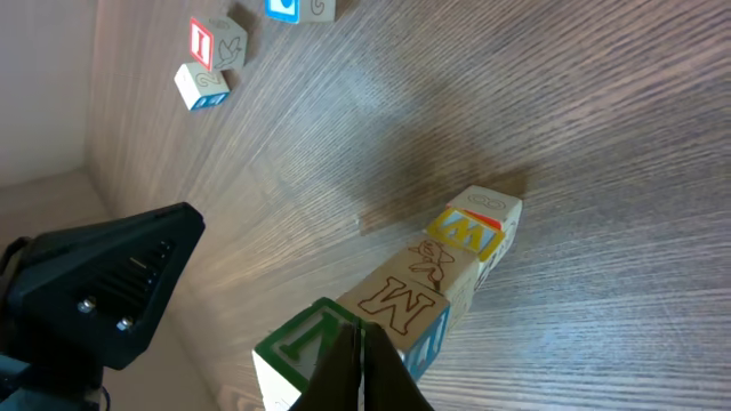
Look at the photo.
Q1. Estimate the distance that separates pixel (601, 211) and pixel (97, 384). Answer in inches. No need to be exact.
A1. Approx. 10in.

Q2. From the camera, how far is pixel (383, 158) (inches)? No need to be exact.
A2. Approx. 10in.

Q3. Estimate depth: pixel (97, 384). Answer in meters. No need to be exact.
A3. Approx. 0.18m.

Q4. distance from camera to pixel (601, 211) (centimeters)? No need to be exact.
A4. Approx. 17cm.

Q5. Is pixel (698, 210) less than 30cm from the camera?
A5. Yes.

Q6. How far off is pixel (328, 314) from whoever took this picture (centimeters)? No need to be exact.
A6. Approx. 12cm.

